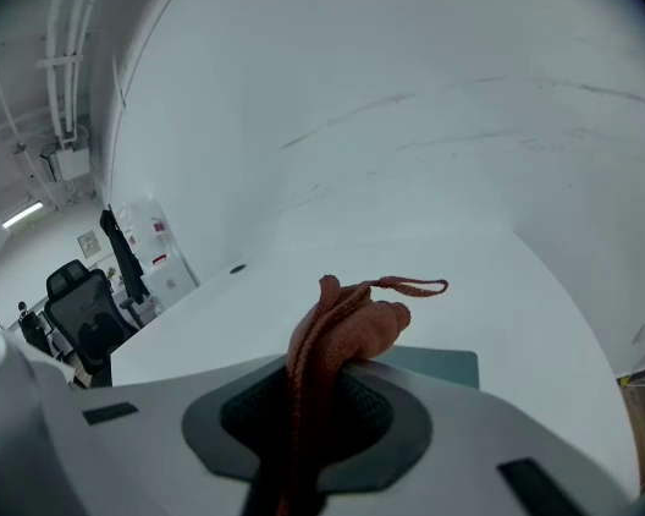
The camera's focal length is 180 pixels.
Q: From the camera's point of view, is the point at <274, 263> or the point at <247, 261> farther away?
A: The point at <247, 261>.
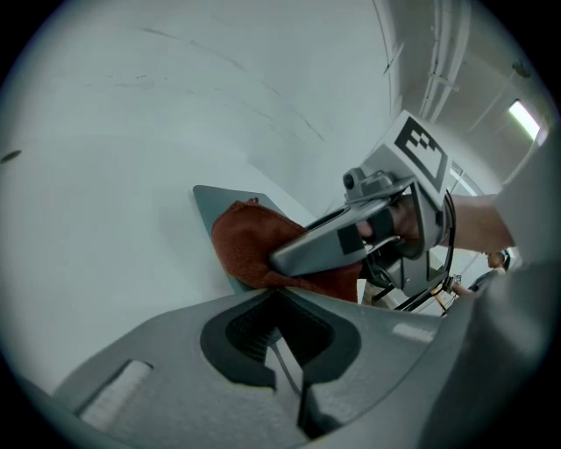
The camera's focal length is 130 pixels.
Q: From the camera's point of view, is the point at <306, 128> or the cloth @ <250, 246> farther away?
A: The point at <306, 128>.
